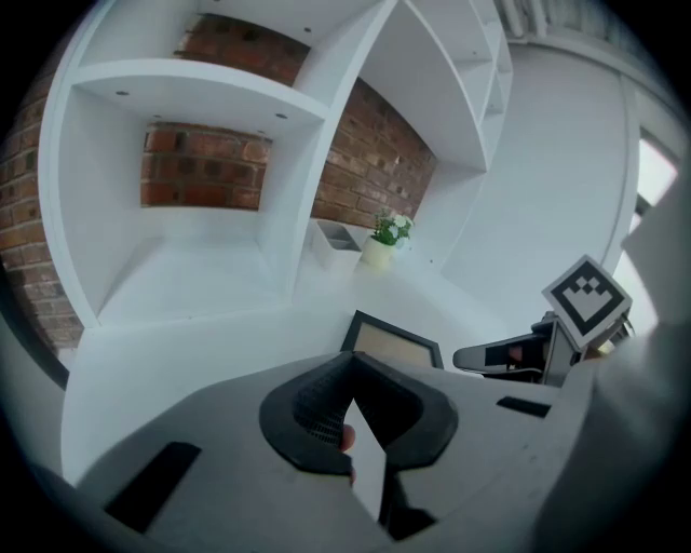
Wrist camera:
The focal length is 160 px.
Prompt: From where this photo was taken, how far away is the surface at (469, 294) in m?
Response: Estimated at 0.619m.

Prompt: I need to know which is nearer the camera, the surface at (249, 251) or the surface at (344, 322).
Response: The surface at (344, 322), I think.

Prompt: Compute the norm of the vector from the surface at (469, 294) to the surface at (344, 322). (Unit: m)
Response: Best guess: 0.654m.

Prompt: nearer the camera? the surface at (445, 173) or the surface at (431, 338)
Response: It looks like the surface at (431, 338) is nearer.

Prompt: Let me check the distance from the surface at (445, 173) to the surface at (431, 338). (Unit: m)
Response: About 0.744m apart.

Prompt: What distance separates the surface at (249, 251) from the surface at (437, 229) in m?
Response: Best guess: 0.741m.

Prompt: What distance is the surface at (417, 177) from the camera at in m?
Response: The depth is 0.702m.

